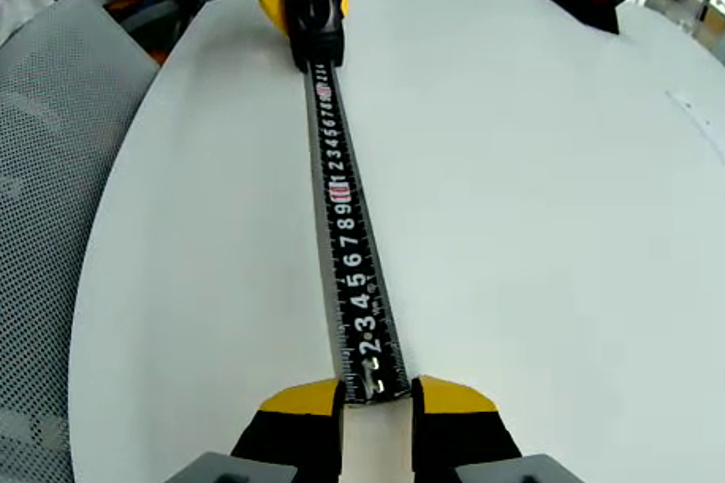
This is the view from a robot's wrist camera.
Input: What would you say the width of the tape measure is (mm)? No need to be exact.
Output: Approx. 26 millimeters
Input: What's the distance from my viewpoint to the tape measure (mm)? No need to be exact.
Output: Approx. 119 millimeters
